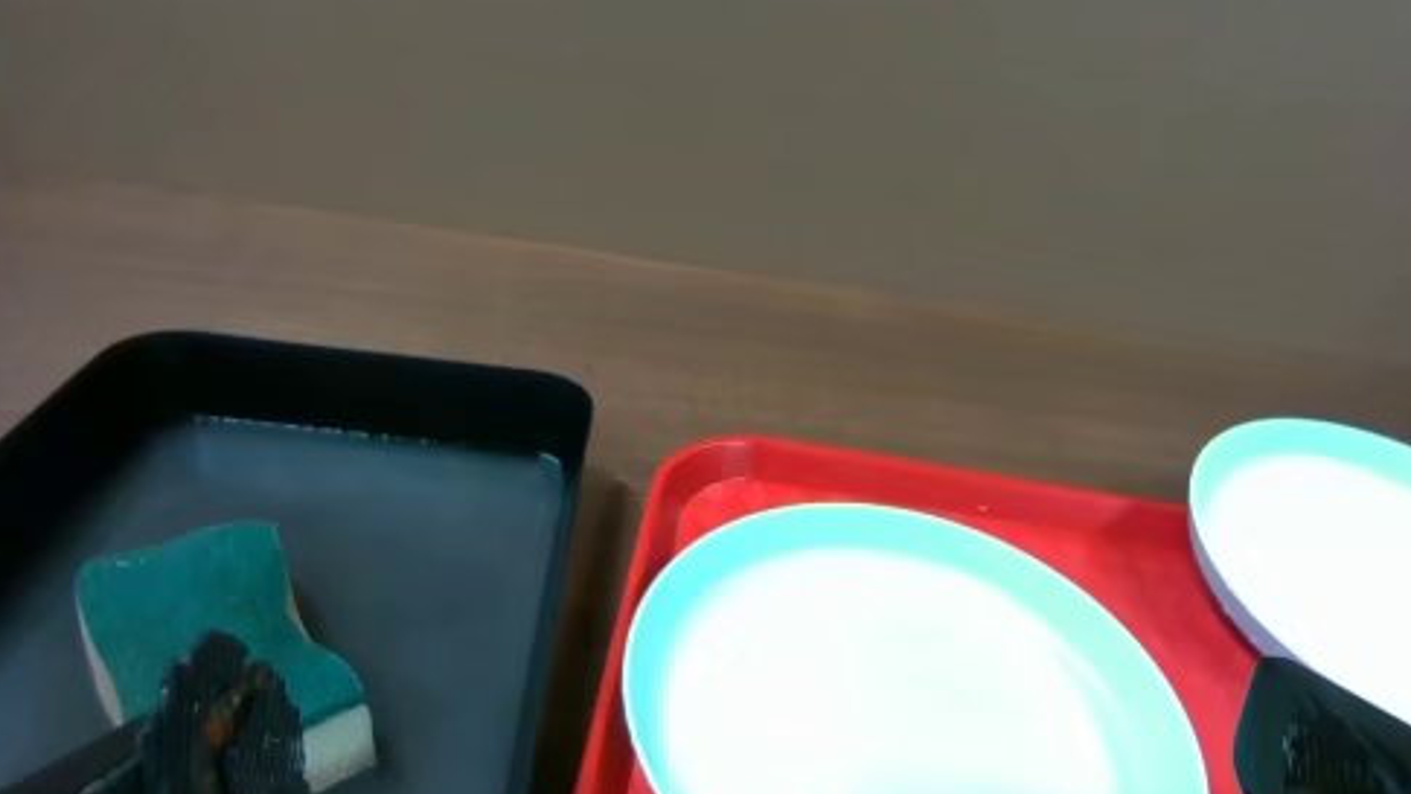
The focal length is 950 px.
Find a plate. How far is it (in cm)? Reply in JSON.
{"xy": [914, 737], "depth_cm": 30.6}
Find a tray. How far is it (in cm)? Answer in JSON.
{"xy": [402, 458], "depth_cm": 38.6}
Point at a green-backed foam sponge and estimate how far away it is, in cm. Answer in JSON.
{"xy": [181, 588], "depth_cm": 27.2}
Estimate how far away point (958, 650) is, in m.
0.343
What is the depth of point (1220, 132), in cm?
58.4
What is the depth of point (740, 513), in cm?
39.1
